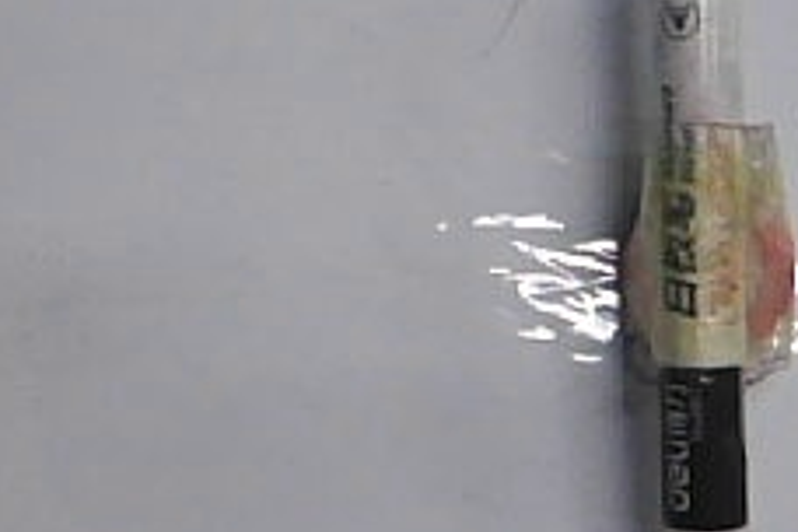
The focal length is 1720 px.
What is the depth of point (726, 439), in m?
0.290
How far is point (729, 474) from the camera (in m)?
0.290
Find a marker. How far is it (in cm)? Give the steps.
Location: (698, 330)
Endpoints: (657, 230), (748, 231)
Span in pixels = √((748 - 657)² + (231 - 230)²) = 91 px
Real span ≈ 1.5 cm
Depth = focal length · real span / span in pixels = 1720 · 1.5 / 91 = 28.4 cm
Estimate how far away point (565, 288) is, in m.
0.313
